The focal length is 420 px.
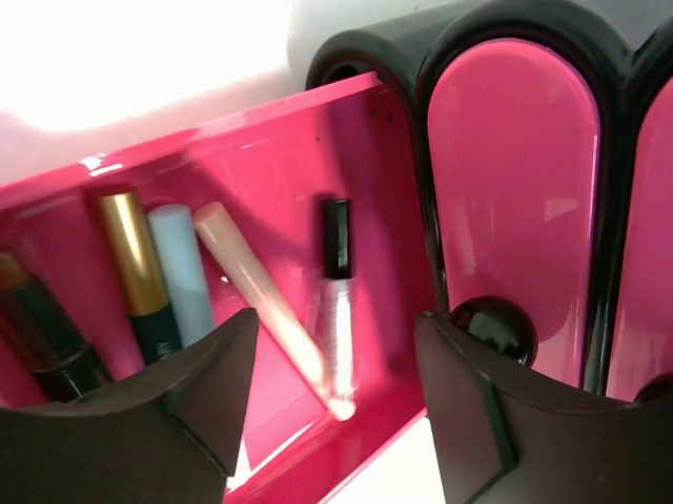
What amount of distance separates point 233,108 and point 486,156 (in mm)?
95

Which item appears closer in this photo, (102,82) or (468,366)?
(468,366)

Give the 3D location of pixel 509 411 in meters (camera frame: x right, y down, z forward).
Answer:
(0.028, 0.026, 0.070)

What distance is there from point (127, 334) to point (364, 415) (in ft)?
0.416

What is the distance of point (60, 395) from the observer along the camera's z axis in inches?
4.62

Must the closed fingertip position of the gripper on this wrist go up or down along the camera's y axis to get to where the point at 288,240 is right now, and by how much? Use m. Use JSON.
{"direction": "up", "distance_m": 0.028}

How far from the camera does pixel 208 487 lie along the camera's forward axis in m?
0.094

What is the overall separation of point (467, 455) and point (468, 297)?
61 millimetres

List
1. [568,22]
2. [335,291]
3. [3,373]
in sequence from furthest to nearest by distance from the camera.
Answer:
[335,291]
[3,373]
[568,22]

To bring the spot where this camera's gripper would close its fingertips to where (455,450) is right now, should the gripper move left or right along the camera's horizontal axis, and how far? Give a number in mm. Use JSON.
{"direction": "right", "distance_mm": 31}

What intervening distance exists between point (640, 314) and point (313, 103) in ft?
0.338

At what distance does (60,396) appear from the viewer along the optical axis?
0.386ft

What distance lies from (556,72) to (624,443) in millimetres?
78

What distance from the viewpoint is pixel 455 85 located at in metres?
0.110

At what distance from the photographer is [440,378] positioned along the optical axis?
0.117 m

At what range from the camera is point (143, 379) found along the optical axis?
8.4 cm

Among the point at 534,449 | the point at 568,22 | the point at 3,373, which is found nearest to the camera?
the point at 534,449

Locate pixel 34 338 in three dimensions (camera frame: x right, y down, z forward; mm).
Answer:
(-84, 22, 111)

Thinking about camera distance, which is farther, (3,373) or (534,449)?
(3,373)

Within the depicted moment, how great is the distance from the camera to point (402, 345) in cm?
23.0

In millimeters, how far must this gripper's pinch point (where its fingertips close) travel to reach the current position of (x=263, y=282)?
29

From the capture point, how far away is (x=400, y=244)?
0.207 m

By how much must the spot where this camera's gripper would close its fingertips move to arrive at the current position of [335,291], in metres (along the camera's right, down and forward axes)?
(-0.001, -0.007, 0.027)

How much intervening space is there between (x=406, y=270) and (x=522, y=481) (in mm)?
152

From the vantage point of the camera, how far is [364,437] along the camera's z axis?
0.205 m

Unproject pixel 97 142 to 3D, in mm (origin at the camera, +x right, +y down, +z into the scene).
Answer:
(-78, -36, 129)

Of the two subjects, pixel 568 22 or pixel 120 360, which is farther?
pixel 120 360
